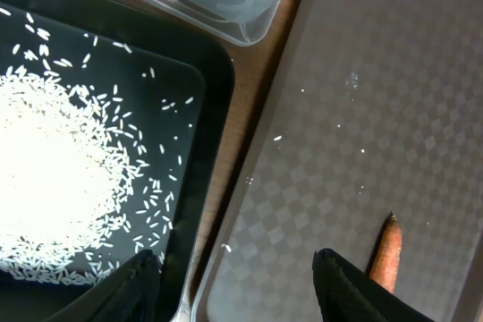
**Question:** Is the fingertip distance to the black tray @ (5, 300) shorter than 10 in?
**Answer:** yes

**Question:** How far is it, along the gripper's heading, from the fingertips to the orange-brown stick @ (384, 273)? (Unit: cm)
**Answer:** 11.2 cm forward.

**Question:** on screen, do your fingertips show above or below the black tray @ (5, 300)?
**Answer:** The fingertips appear above the black tray @ (5, 300) in the camera image.

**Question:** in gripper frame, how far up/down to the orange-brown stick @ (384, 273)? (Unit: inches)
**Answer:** The up/down move of the end effector in its own frame that lines it up with the orange-brown stick @ (384, 273) is 5.0 in down.

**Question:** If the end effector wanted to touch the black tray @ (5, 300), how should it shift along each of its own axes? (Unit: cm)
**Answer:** Measured from the fingertips in the gripper's own frame, the black tray @ (5, 300) lies 13.9 cm to the left, 8.2 cm down and 5.0 cm forward.

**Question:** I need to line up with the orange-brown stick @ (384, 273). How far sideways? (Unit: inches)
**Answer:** 5.2 in to the right to line up with the orange-brown stick @ (384, 273).

